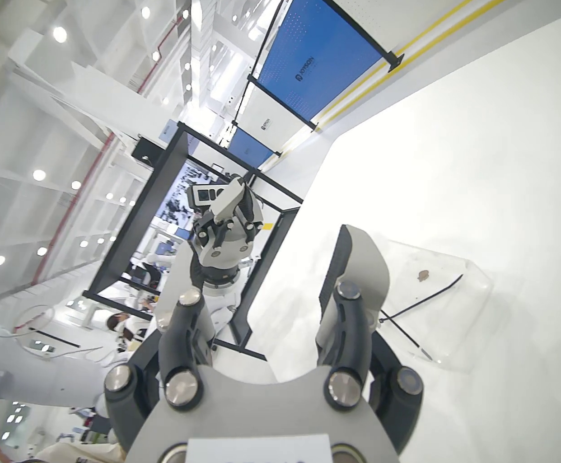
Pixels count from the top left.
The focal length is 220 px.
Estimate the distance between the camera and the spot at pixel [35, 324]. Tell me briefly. Depth: 9.2 ft.
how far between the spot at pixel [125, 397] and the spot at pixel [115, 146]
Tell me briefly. Roughly 13.1 ft.
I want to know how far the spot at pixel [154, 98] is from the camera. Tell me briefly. 10.4 ft or so.
